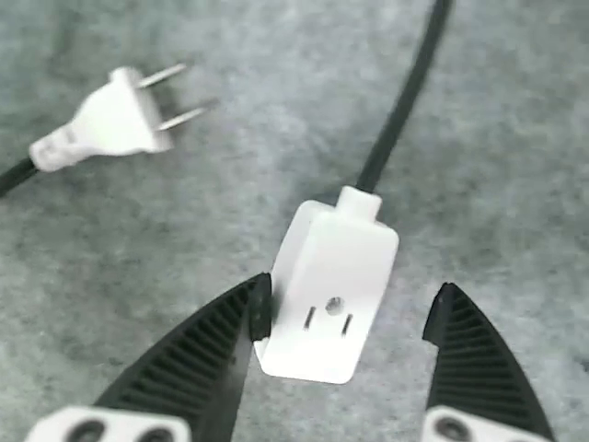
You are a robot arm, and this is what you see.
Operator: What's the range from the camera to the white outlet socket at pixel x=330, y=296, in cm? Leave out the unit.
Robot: 11.6
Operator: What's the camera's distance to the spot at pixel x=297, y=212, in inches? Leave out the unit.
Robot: 5.0
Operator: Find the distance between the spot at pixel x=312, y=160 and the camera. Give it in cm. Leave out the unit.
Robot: 12.7
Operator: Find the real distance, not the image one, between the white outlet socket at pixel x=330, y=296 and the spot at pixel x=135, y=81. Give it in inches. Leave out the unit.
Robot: 3.2
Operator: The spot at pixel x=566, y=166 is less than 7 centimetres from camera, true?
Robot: No
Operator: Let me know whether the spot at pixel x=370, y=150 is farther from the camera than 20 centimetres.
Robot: No
